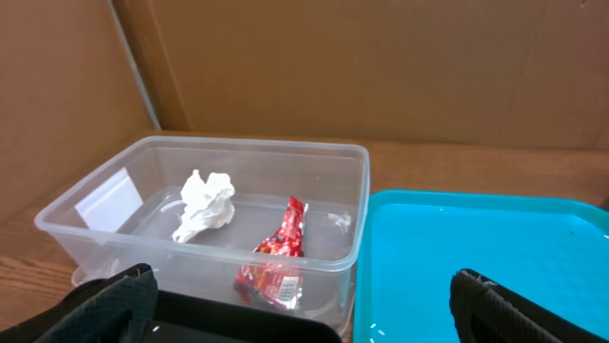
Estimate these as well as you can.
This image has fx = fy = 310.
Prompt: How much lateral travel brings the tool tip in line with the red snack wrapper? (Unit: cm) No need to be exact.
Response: 3 to the left

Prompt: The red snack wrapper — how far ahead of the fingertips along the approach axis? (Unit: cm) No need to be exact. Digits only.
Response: 13

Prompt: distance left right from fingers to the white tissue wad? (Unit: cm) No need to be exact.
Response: 11 to the left

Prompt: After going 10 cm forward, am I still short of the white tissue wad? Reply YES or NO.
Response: YES

